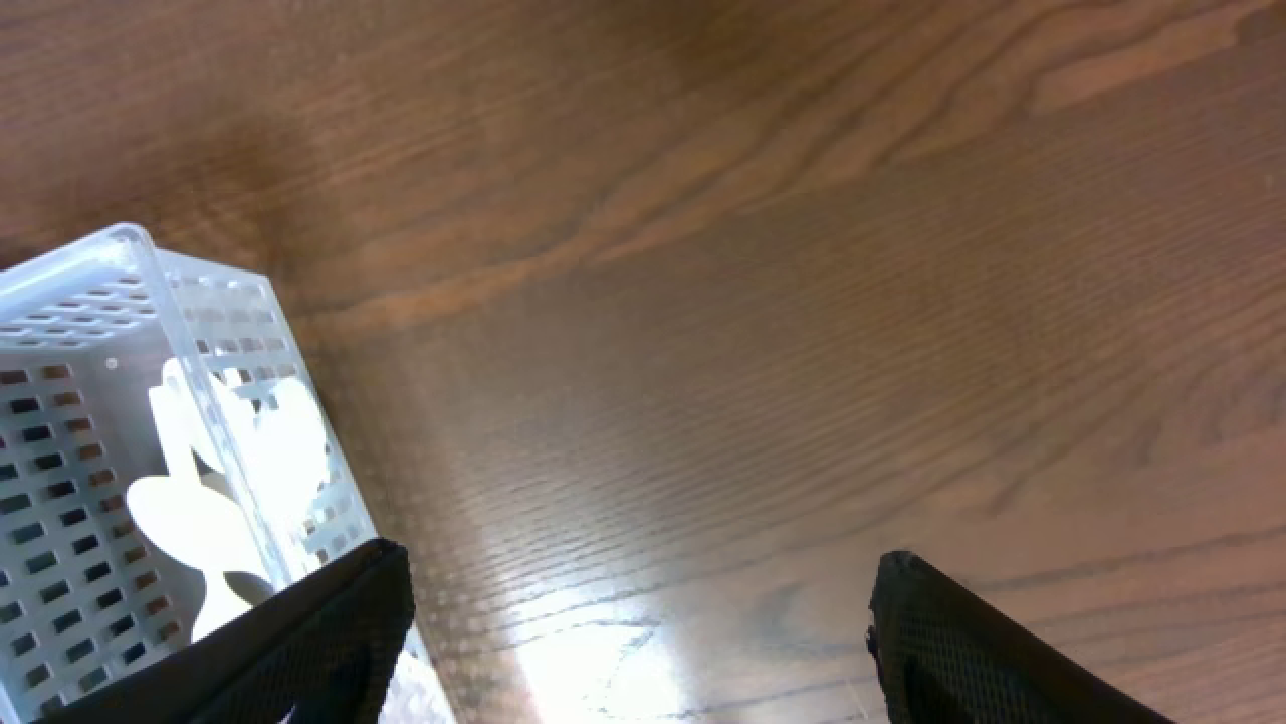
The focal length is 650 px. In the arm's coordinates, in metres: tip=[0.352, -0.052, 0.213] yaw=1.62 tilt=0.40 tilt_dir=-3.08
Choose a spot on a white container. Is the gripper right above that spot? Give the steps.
White container: at (113, 304)
Where the gripper would land: (641, 419)
Offset right in the image ≈ -0.228 m
Offset up in the image ≈ 0.051 m
Image right, in the arm's axes = (cos(yaw), sin(yaw)) = (cos(1.62), sin(1.62)) = (-0.049, 0.999)
Image up, in the arm's axes = (-sin(yaw), cos(yaw)) = (-0.999, -0.049)
Move = offset right * image right + offset up * image up = -0.228 * (-0.049, 0.999) + 0.051 * (-0.999, -0.049) = (-0.040, -0.230) m
New position = tip + move = (0.352, -0.052) + (-0.040, -0.230) = (0.312, -0.282) m
Distance to move = sqrt((-0.040)^2 + (-0.230)^2) = 0.233 m
Lined up (within 0.02 m)? 0.233 >= 0.02, so no
